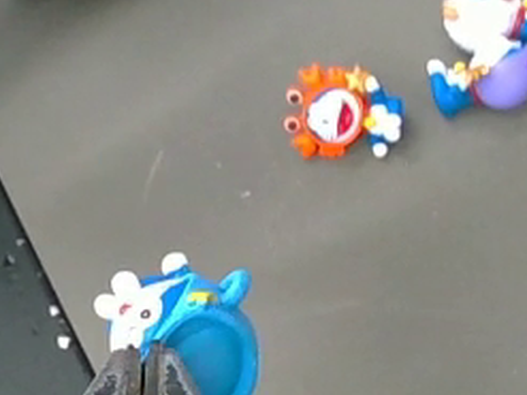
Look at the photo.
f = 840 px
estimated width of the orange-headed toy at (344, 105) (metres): 0.044
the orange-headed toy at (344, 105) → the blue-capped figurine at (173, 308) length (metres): 0.232
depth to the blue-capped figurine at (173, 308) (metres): 0.154
